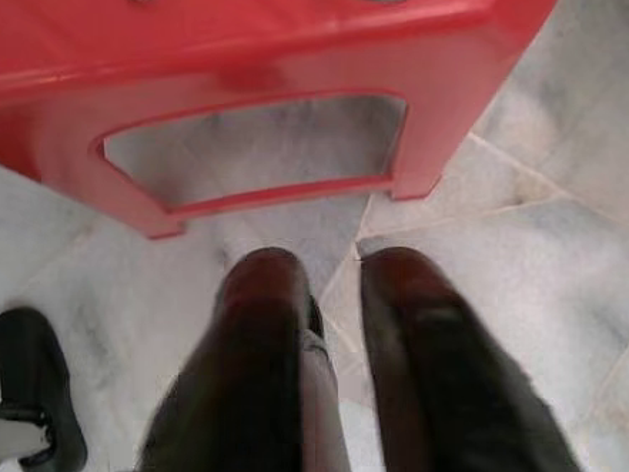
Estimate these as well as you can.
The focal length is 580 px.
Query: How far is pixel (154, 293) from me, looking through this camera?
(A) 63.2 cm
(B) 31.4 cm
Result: (A) 63.2 cm
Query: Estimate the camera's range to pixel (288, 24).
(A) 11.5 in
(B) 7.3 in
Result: (B) 7.3 in
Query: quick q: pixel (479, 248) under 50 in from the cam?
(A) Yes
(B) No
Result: (A) Yes
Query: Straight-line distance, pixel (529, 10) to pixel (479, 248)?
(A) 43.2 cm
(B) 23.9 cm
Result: (A) 43.2 cm
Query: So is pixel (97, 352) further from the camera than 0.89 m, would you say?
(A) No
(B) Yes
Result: (A) No
